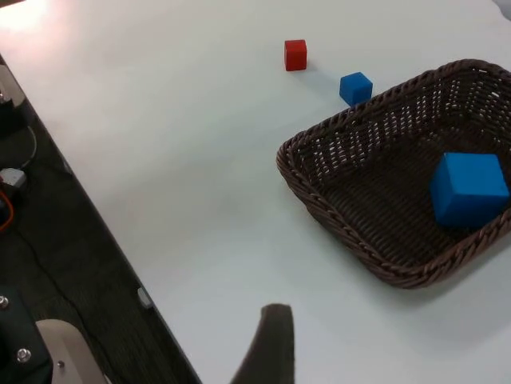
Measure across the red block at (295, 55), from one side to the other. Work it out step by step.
Actual size ≈ 2.9 cm
Edges: (284, 55), (306, 55)
Size in the image = 306 − 284 = 22 px
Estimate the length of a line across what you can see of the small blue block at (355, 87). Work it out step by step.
Actual size ≈ 4.3 cm
Edges: (339, 94), (371, 82)
Size in the image = √((371 − 339)² + (94 − 82)²) = 34 px
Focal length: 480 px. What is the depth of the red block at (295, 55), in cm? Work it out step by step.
Distance = focal length × actual size ÷ size in the image = 480 × 2.9 ÷ 22 = 63.3 cm
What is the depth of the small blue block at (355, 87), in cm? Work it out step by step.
Distance = focal length × actual size ÷ size in the image = 480 × 4.3 ÷ 34 = 60.7 cm
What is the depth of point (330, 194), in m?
0.506
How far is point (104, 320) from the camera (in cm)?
130.1
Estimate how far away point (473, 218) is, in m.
0.455
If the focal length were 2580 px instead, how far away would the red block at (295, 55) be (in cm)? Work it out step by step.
Distance = focal length × actual size ÷ size in the image = 2580 × 2.9 ÷ 22 = 340.1 cm
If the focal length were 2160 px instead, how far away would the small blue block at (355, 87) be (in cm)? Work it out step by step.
Distance = focal length × actual size ÷ size in the image = 2160 × 4.3 ÷ 34 = 273.2 cm
